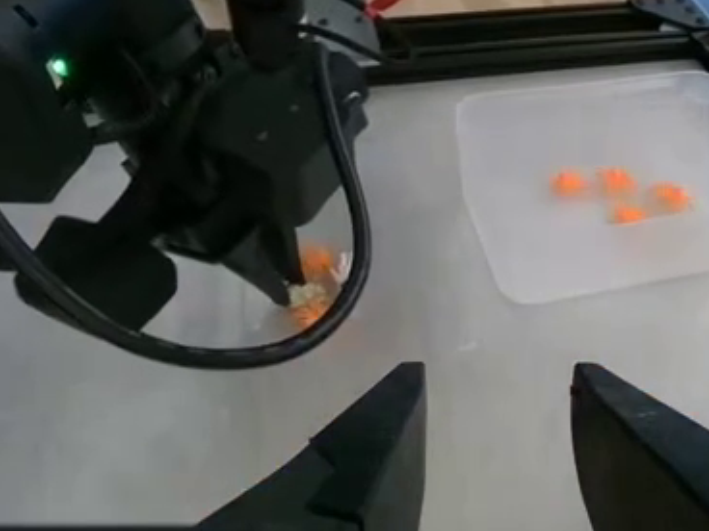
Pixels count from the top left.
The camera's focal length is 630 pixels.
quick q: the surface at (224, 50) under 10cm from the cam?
No
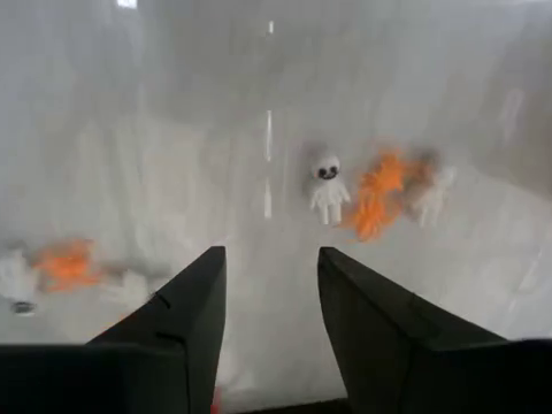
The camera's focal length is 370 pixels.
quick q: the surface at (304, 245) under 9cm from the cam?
No
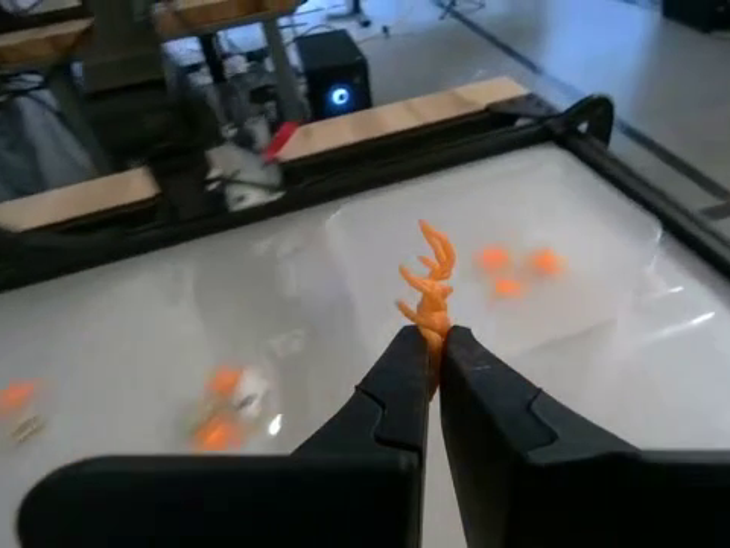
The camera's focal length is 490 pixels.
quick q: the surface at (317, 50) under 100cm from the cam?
No
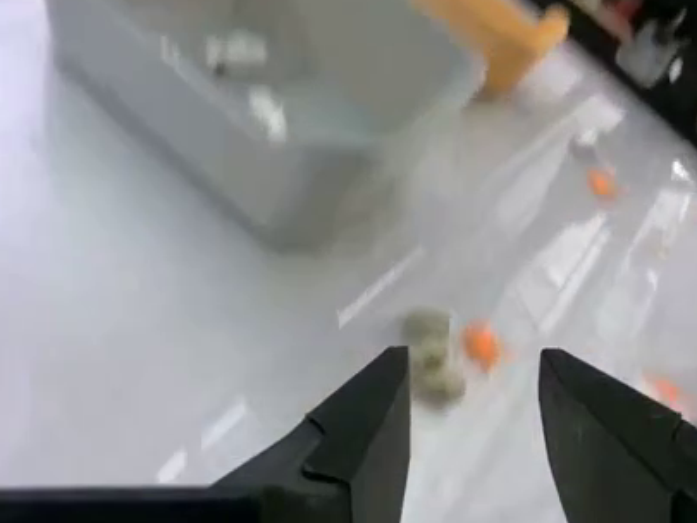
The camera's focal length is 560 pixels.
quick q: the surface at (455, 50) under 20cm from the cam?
No
